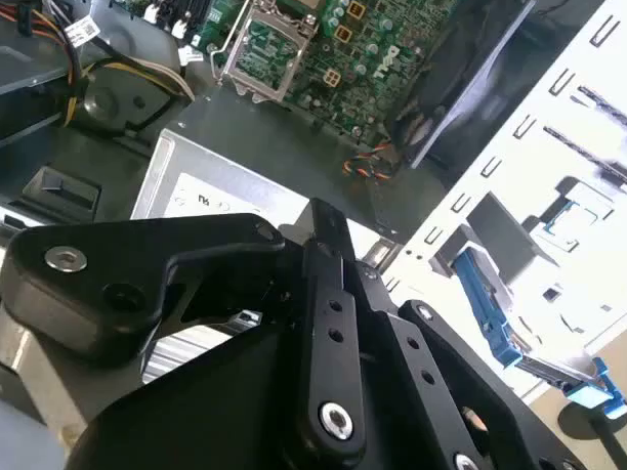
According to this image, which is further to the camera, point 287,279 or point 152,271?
point 287,279

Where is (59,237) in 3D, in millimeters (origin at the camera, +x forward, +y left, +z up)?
(74, 47, 0)

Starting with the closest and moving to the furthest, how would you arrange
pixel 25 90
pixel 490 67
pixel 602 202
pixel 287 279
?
pixel 287 279, pixel 490 67, pixel 25 90, pixel 602 202

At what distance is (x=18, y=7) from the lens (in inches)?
10.83

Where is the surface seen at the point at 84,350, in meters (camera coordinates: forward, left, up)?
(0.065, 0.037, -0.019)

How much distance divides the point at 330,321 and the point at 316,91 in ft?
0.906

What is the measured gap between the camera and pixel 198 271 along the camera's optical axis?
9.2 centimetres

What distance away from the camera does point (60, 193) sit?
0.221 m

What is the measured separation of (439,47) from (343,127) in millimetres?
106

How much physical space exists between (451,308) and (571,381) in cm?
17.1

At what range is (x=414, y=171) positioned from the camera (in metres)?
0.262

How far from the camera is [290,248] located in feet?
0.391

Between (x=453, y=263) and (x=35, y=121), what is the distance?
355mm

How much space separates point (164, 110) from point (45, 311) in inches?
12.44

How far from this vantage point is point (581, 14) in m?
0.170

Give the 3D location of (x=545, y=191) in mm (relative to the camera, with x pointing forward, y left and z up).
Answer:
(380, -218, 40)

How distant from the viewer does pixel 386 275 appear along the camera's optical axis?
227mm

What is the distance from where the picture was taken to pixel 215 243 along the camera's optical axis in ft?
0.315

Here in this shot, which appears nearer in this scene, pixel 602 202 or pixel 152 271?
pixel 152 271

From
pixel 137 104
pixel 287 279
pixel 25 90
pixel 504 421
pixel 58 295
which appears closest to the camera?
pixel 58 295

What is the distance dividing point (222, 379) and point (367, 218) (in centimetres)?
18.0

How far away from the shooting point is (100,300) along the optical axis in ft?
0.217

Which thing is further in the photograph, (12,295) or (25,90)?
(25,90)
